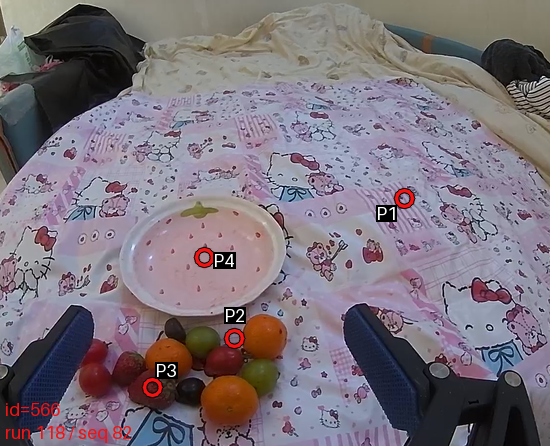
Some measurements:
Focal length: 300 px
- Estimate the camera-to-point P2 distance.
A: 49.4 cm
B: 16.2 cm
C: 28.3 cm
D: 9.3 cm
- C
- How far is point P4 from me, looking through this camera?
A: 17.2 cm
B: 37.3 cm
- B
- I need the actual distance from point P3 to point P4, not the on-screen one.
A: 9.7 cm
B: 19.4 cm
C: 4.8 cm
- B
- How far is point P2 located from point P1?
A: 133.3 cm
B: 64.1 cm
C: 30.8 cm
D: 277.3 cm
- C
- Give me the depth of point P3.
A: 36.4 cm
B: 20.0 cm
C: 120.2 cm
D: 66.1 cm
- B
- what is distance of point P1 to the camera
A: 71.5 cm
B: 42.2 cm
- B
